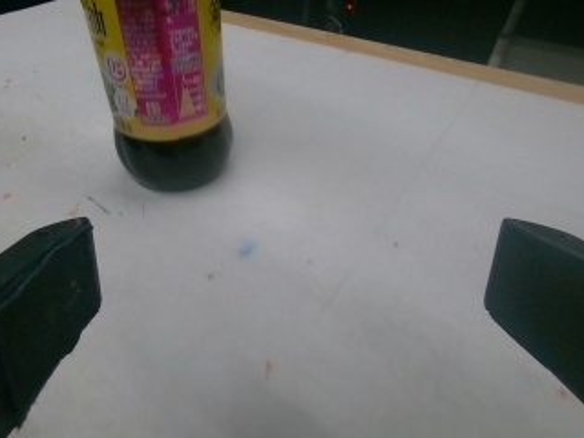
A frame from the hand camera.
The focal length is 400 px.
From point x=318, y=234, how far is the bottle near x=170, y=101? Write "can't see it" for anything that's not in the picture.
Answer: 9.5 cm
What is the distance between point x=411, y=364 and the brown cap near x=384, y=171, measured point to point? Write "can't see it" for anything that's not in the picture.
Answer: can't see it
